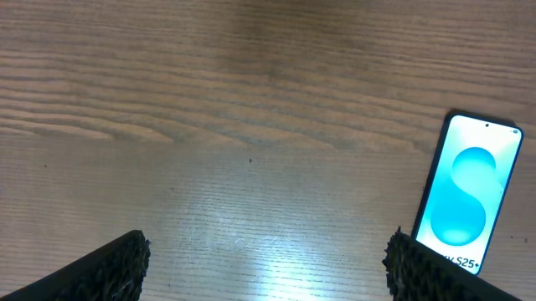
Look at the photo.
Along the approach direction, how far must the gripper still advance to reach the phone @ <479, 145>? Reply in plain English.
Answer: Depth-wise, along the approach, the phone @ <479, 145> lies in front of the fingers by 17.0 cm.
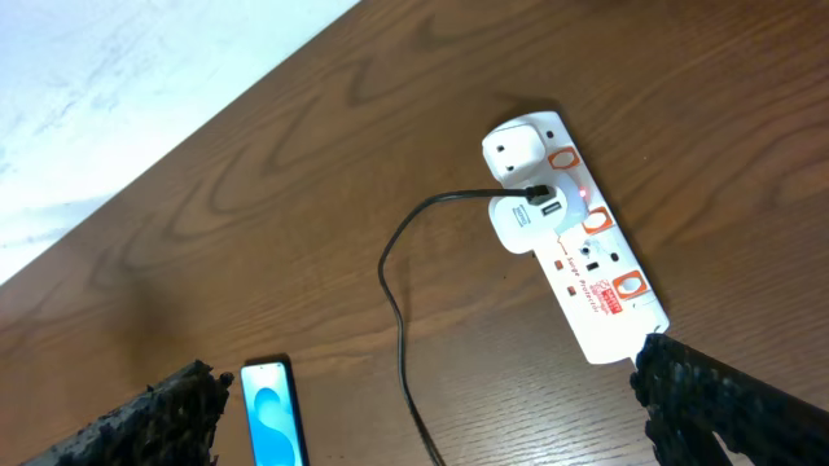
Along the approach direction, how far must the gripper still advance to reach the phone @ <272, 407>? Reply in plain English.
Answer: Depth-wise, along the approach, the phone @ <272, 407> lies in front of the fingers by 27.9 cm.
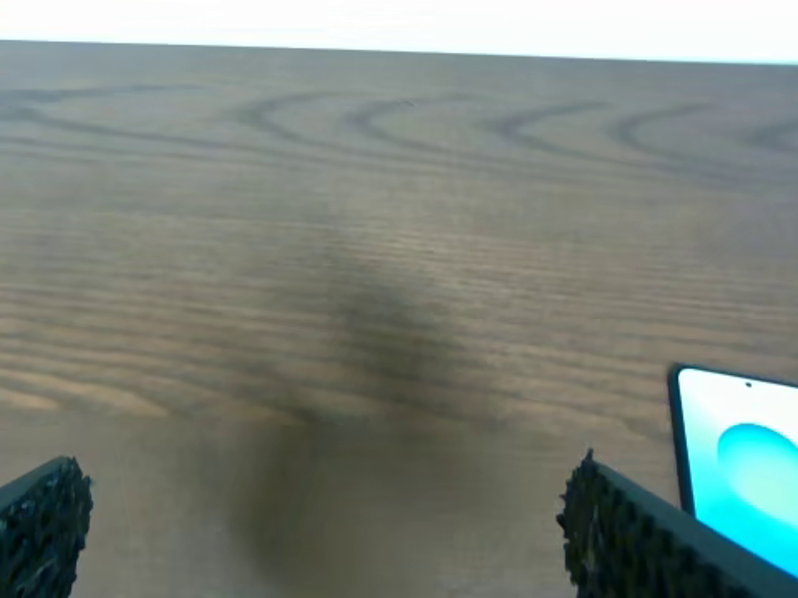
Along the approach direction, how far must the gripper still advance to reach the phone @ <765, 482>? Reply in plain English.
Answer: Depth-wise, along the approach, the phone @ <765, 482> lies in front of the fingers by 12.1 cm.
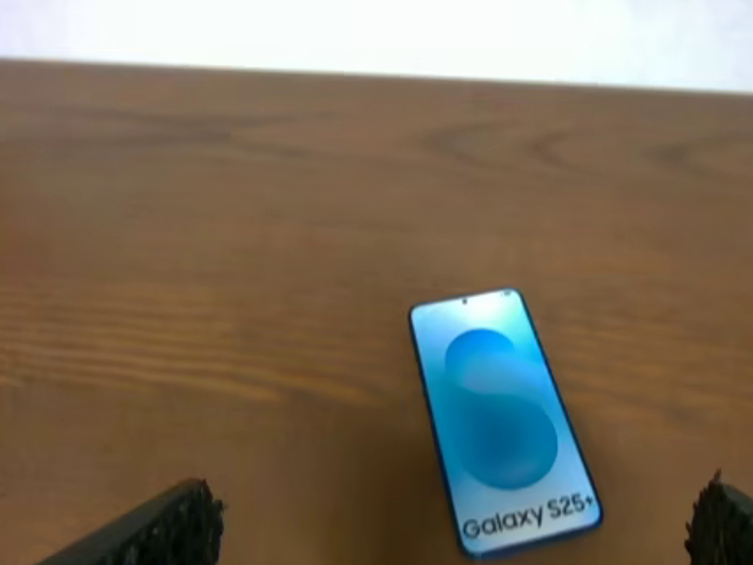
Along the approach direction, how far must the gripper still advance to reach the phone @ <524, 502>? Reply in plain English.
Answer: Depth-wise, along the approach, the phone @ <524, 502> lies in front of the fingers by 14.7 cm.
